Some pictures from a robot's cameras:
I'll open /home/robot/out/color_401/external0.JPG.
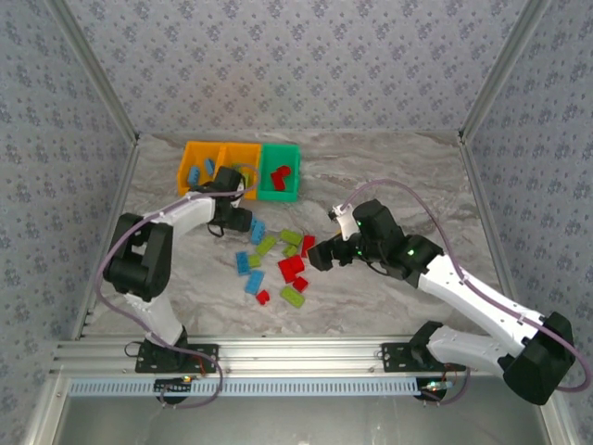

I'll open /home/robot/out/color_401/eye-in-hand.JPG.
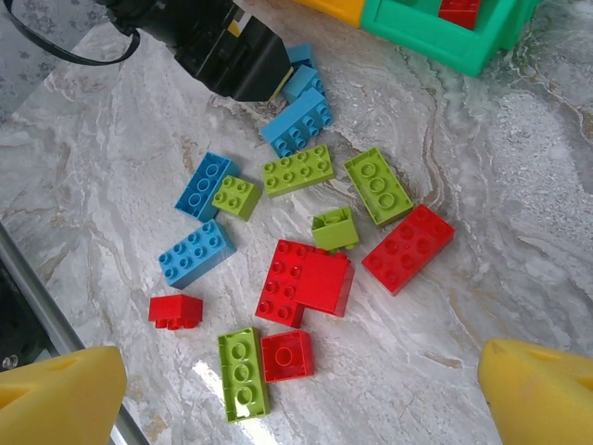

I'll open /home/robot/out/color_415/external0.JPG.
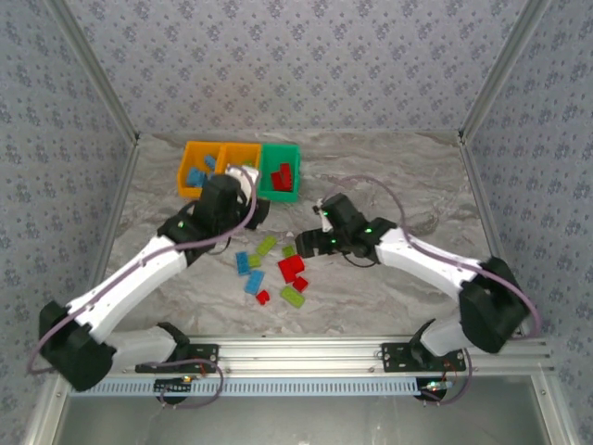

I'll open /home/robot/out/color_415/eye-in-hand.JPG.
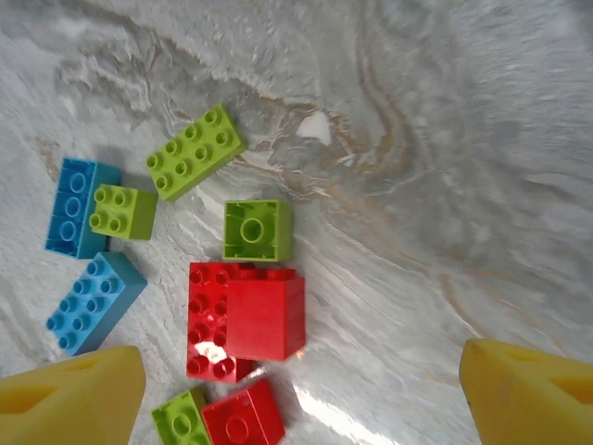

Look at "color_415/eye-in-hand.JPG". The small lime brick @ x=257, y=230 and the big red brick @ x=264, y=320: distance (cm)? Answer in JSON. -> {"estimate_cm": 5.1}
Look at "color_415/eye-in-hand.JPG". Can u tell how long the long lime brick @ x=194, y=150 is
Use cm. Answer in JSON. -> {"estimate_cm": 6.4}
